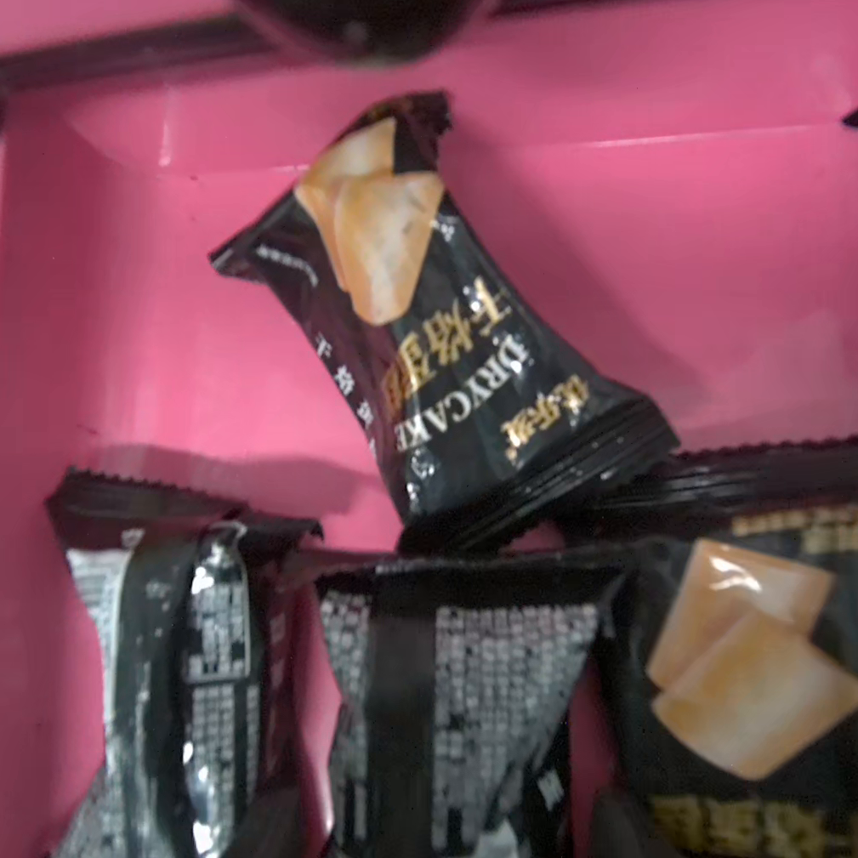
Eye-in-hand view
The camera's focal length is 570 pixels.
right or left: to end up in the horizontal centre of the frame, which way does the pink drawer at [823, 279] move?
left
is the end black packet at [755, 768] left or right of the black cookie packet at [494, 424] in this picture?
right
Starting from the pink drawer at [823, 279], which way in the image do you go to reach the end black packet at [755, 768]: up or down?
down
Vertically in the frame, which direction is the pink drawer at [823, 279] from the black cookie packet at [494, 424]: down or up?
up
